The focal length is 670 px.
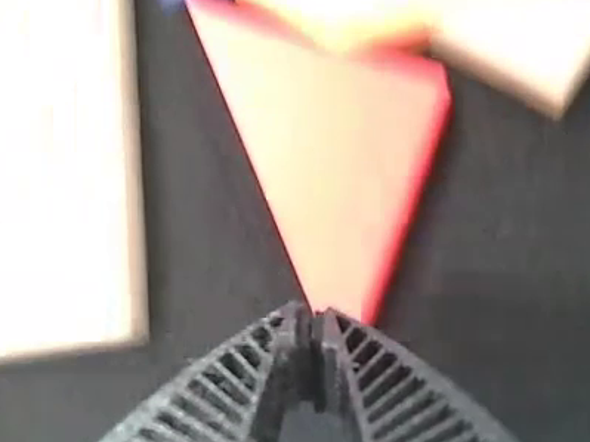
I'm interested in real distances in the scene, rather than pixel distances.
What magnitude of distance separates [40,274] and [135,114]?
0.156 feet

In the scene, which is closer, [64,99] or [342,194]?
[342,194]

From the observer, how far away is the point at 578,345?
0.454ft

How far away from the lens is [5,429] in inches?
6.71

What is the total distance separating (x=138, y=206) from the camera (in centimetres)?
17.5

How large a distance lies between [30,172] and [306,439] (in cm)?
10.2

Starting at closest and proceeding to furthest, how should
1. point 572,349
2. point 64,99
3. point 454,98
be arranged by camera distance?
point 572,349
point 454,98
point 64,99

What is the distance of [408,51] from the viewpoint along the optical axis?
163mm

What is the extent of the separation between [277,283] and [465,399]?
7.0 cm

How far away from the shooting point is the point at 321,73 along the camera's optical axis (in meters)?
0.162

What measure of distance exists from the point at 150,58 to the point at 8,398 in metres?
0.094

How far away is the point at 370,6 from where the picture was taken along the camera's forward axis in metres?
0.161

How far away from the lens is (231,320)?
161 mm

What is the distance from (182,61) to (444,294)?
0.093 metres

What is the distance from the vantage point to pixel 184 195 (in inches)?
6.81

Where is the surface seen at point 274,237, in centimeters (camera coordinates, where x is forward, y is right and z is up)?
(16.4, -0.5, -0.4)

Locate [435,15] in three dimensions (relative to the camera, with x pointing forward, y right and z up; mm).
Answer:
(156, 33, 48)

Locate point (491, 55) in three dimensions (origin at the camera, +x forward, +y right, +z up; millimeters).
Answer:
(151, 45, 38)

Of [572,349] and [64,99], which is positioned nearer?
[572,349]

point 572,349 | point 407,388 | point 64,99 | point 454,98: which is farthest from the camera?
point 64,99

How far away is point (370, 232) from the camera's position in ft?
0.490

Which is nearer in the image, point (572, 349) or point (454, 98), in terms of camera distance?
point (572, 349)

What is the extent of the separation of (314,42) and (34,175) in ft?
0.270
